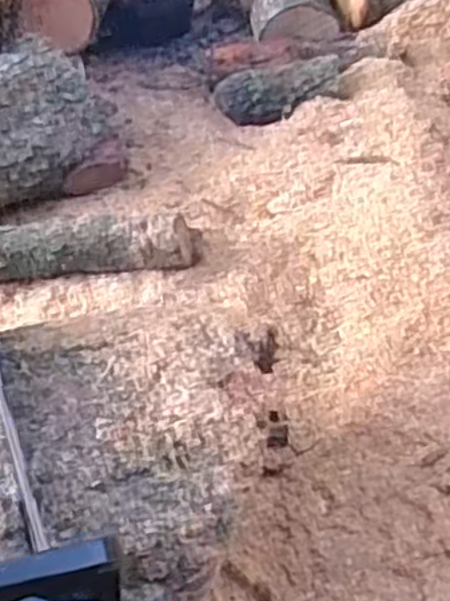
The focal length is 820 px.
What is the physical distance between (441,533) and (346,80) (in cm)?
77.4

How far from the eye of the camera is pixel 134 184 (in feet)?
4.124

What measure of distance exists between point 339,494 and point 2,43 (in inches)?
31.81

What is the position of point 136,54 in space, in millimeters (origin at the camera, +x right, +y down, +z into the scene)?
(-171, -476, 1582)

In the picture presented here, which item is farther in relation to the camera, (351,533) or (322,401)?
(322,401)

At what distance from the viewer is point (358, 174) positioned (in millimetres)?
1221

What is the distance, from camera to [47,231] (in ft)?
3.603

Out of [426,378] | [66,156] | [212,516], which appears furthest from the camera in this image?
[66,156]

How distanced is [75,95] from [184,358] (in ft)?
2.066

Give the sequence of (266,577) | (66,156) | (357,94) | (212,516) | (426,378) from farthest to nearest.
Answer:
(357,94), (66,156), (426,378), (266,577), (212,516)

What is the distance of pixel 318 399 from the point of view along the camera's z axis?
102.6 cm

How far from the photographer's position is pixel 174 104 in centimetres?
141.7

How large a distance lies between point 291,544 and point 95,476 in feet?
1.122

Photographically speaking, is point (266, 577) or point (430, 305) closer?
point (266, 577)

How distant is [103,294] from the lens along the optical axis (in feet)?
3.660

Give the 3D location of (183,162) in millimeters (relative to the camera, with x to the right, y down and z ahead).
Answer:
(-66, -216, 1284)

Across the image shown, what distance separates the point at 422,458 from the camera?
950 mm

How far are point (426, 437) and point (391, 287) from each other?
225mm

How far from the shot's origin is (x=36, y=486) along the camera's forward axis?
612mm

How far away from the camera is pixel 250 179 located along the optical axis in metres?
1.249

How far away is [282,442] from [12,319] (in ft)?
1.333

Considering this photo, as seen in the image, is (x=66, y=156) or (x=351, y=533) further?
(x=66, y=156)

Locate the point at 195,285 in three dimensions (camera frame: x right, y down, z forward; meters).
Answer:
(-0.041, -0.021, 1.116)
